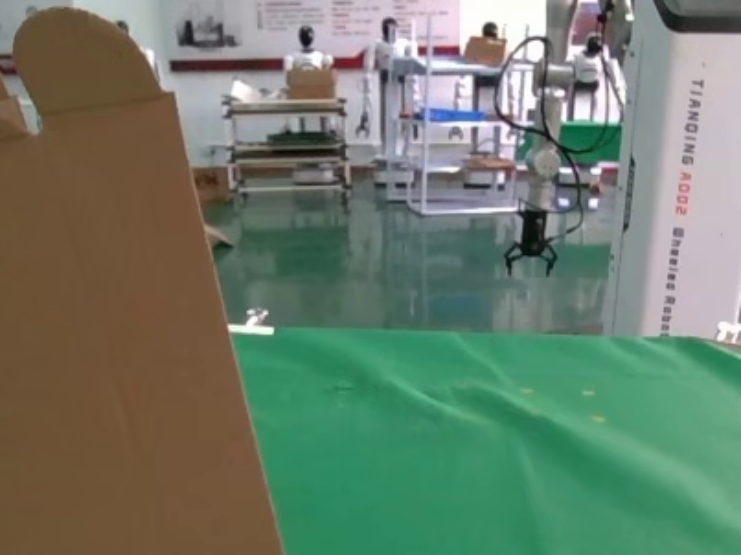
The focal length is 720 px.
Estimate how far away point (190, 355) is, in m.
0.319
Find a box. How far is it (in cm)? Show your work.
Location: (307, 85)
Endpoints: (287, 84), (337, 84)
Apparent span = 337 - 287 = 50 px
Physical span ≈ 32.7 cm
Distance = focal length × physical span / apparent span = 720 × 32.7 / 50 = 470.9 cm
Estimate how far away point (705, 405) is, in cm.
68.2
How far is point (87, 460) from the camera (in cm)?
32.4
